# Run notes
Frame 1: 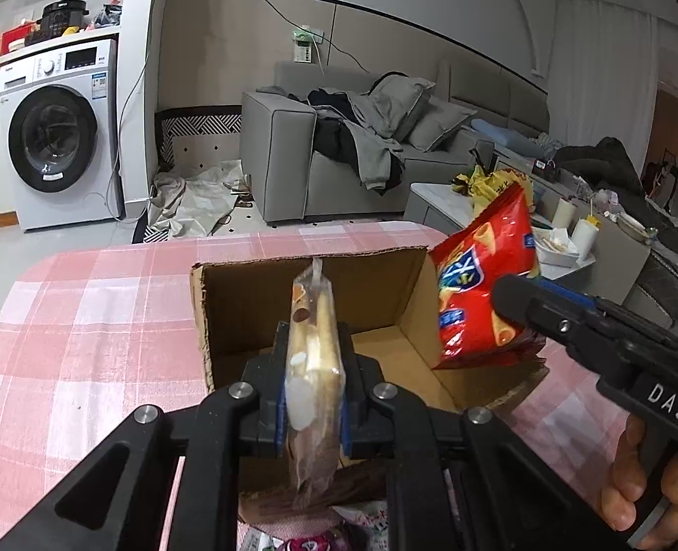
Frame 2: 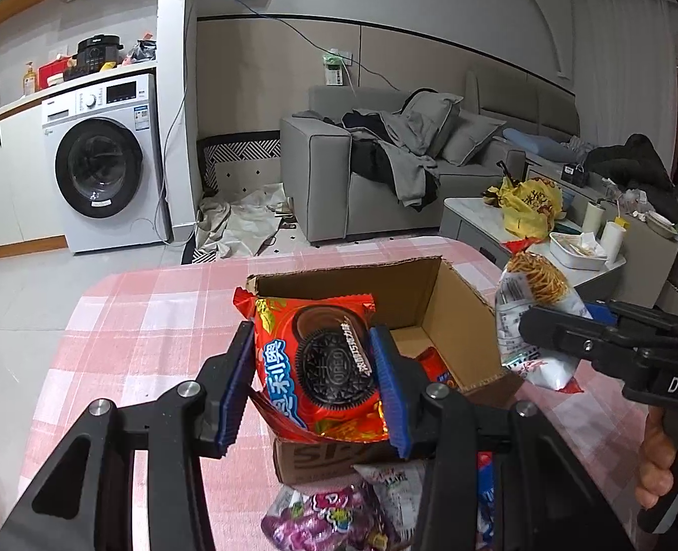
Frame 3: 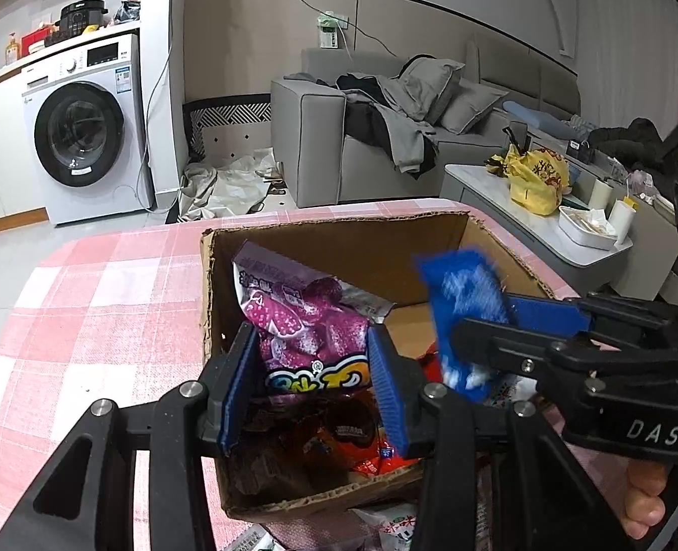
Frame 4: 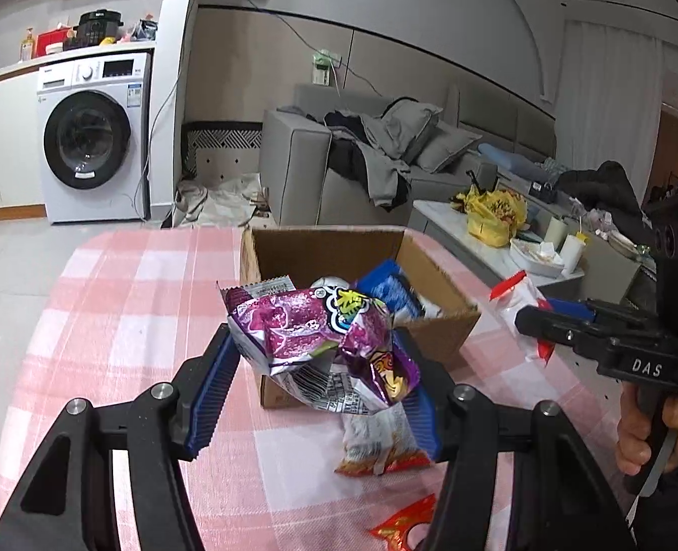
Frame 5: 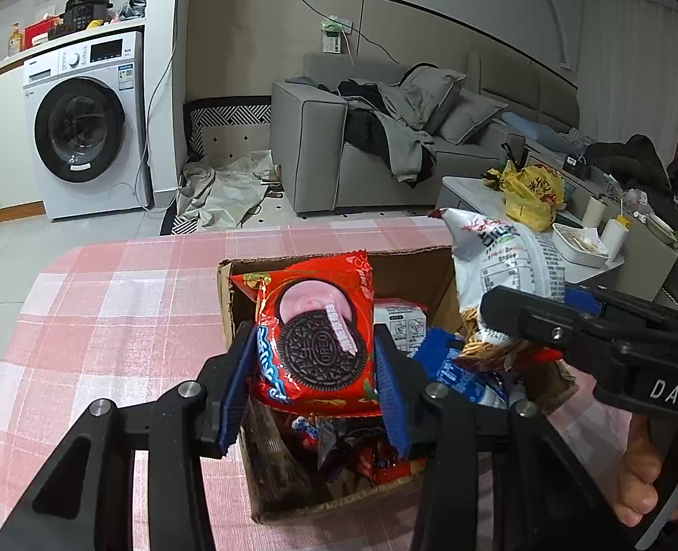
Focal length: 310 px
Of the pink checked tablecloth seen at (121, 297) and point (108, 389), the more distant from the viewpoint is the pink checked tablecloth seen at (121, 297).
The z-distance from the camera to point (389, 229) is 2.1 ft.
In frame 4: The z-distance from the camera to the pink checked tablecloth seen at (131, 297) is 1.3 ft.
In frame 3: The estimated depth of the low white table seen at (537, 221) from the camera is 3.1 ft.
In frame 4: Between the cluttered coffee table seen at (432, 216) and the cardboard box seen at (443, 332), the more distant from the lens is the cluttered coffee table.
